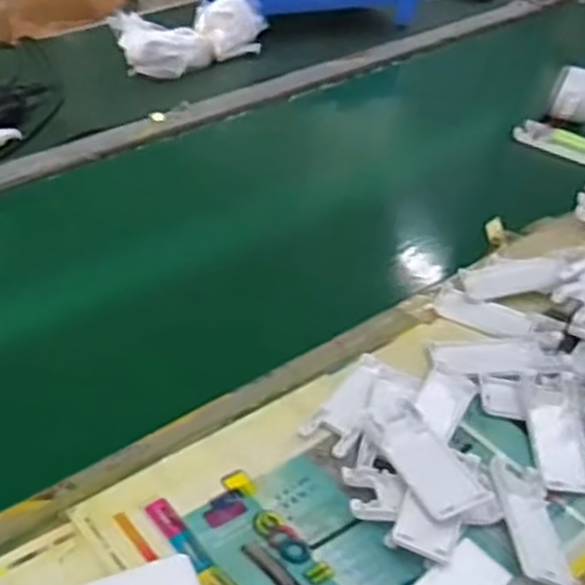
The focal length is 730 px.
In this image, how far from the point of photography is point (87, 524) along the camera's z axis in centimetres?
46.6

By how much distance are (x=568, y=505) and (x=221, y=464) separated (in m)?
0.253

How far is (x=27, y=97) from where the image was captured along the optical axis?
942mm

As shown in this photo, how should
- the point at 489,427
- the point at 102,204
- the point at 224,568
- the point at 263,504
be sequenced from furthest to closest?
the point at 102,204, the point at 489,427, the point at 263,504, the point at 224,568

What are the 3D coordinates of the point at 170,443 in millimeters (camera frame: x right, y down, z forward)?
(-94, 117, 546)

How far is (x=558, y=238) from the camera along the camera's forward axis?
84.5 cm

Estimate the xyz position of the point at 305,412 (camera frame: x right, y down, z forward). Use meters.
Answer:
(0.008, 0.097, 0.584)

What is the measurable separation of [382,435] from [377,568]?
0.329ft

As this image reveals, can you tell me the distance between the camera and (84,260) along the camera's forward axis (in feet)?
2.558

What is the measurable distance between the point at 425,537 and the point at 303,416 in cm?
14.0

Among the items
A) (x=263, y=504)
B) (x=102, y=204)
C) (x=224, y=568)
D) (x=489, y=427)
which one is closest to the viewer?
(x=224, y=568)

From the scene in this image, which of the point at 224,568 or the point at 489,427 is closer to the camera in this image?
the point at 224,568

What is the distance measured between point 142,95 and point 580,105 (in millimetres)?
550

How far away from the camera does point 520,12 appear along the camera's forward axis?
1449 mm

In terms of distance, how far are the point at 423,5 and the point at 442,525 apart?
114.9 cm

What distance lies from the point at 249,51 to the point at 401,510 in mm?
829

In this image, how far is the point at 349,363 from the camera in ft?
2.080

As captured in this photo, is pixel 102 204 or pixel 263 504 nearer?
pixel 263 504

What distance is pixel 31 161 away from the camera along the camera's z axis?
33.83 inches

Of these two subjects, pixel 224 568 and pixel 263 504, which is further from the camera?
pixel 263 504

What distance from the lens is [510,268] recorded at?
2.363 feet

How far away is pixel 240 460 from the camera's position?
21.16 inches

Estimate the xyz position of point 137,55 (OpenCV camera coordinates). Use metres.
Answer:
(-0.217, -0.311, 1.051)
